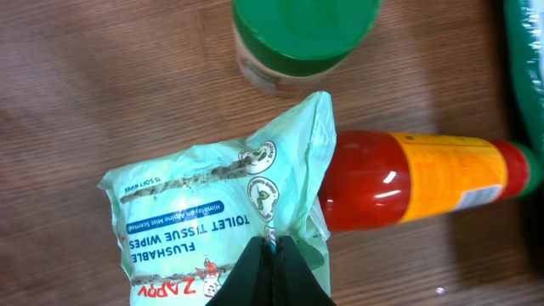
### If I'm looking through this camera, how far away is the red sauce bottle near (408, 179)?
14.8 centimeters

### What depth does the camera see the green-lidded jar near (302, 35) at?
11.7 centimeters

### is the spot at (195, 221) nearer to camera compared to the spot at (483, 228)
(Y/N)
Y

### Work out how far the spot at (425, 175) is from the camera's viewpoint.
15.1 centimeters

